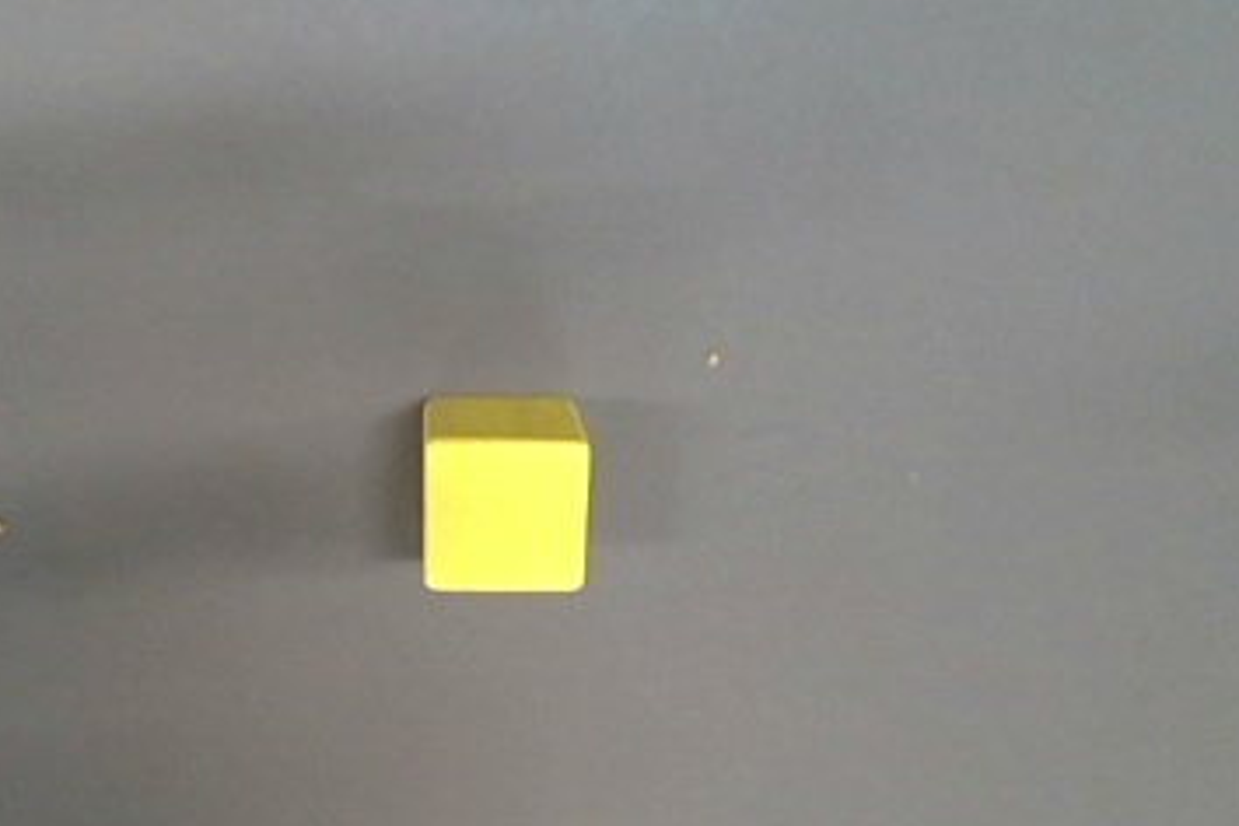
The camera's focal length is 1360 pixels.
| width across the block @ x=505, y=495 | 5.1 centimetres |
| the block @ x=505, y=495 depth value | 41.1 centimetres |
